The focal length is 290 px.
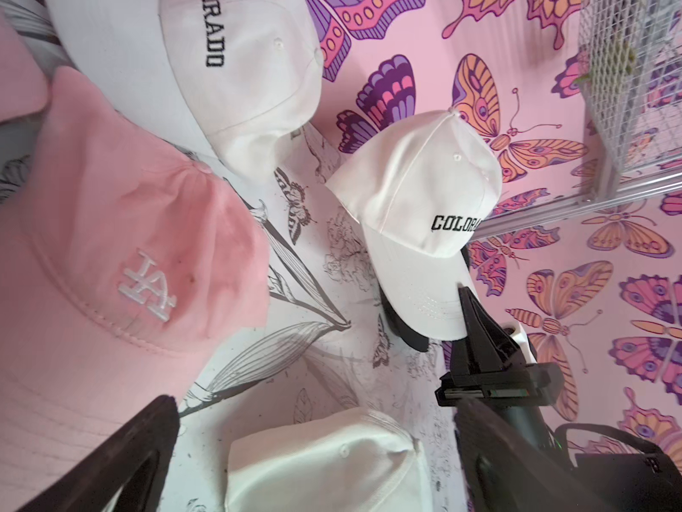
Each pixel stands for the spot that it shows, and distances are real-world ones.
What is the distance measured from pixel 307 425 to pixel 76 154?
0.228m

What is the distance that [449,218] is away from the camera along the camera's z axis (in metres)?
0.294

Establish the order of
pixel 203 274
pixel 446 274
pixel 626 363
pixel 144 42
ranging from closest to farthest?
pixel 203 274 < pixel 144 42 < pixel 446 274 < pixel 626 363

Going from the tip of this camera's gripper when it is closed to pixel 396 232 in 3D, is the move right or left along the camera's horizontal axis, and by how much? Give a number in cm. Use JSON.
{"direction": "right", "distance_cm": 6.2}

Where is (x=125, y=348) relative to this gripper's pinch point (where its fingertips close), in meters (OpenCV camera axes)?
(-0.099, -0.006, 0.038)

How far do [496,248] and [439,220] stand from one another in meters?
0.620

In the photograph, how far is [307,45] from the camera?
275 mm

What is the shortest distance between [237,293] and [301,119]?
175mm

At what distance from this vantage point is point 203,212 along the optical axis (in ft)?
0.672

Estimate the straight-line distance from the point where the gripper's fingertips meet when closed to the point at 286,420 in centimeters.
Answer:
20.9

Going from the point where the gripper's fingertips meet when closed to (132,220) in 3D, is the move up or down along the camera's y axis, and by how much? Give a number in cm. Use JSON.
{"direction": "up", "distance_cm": 6.8}

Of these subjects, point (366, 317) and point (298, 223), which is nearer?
point (298, 223)

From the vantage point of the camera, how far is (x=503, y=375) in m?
0.265

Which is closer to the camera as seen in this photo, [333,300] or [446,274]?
[446,274]

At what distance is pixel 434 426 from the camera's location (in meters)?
0.589

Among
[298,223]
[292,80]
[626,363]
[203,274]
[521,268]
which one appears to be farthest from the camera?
[521,268]

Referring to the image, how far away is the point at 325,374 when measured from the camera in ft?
1.112

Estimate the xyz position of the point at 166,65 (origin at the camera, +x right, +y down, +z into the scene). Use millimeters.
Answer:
(-142, -145, 219)

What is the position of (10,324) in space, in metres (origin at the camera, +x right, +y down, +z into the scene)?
(-0.138, 0.027, 0.109)

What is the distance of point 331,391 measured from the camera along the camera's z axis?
0.341 m

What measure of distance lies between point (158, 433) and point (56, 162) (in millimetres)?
143

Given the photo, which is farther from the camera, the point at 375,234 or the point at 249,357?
the point at 375,234

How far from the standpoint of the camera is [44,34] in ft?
0.563

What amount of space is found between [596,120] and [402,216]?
38.3cm

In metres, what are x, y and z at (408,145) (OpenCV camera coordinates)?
(0.064, -0.101, 0.282)

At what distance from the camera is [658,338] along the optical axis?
2.016 feet

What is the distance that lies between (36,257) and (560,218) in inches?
36.31
